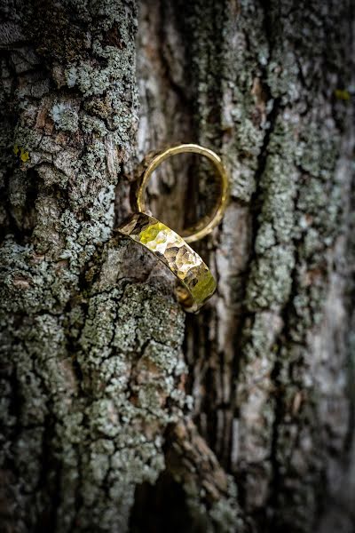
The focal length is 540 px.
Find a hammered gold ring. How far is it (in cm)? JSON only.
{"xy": [219, 170], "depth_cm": 11.7}
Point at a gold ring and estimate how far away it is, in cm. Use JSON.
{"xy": [173, 258], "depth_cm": 10.5}
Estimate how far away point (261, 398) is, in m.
0.13
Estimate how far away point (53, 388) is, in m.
0.12
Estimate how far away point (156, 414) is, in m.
0.12
